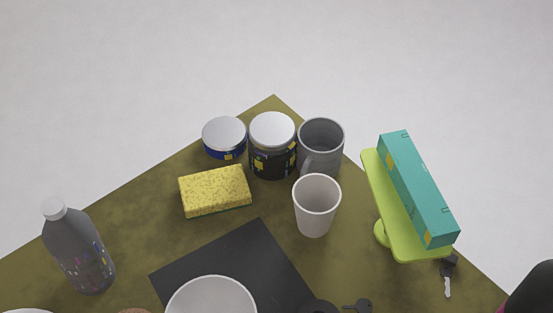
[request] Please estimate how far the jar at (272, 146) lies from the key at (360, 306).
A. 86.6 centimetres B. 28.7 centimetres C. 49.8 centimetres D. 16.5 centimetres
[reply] B
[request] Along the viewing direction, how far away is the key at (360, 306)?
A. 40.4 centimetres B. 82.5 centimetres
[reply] B
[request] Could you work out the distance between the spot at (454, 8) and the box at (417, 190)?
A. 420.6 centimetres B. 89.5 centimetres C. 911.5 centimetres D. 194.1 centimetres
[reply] D
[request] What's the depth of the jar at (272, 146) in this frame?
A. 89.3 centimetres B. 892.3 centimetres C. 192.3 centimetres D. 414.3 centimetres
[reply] A
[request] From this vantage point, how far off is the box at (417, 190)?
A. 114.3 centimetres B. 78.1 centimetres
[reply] B
